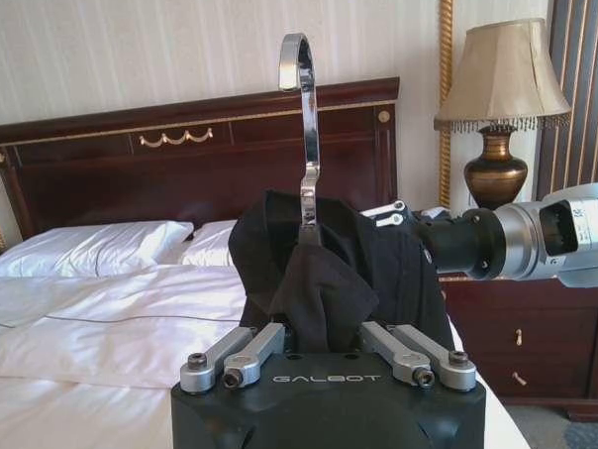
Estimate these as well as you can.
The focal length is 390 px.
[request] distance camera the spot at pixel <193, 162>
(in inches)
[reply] 70.0in.
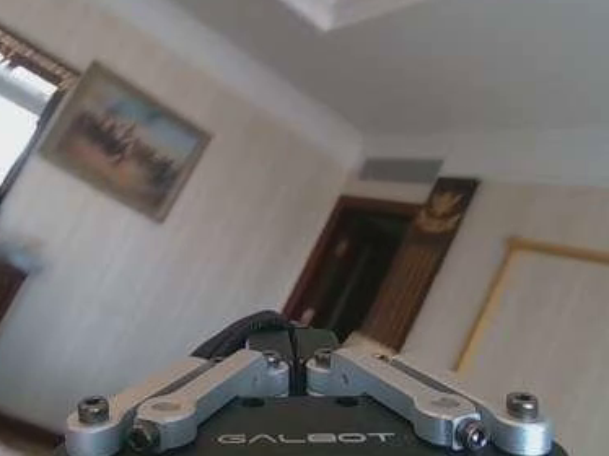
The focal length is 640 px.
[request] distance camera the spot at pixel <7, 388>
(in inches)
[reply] 135.0in.
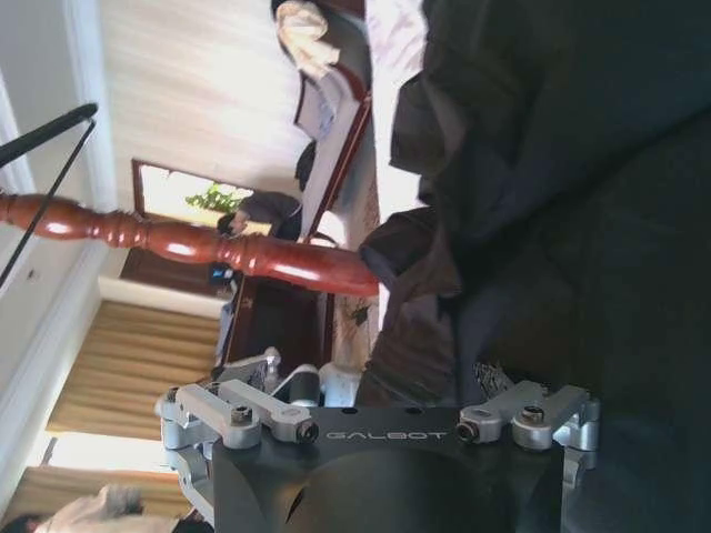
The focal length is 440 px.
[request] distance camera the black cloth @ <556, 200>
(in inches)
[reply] 7.6in.
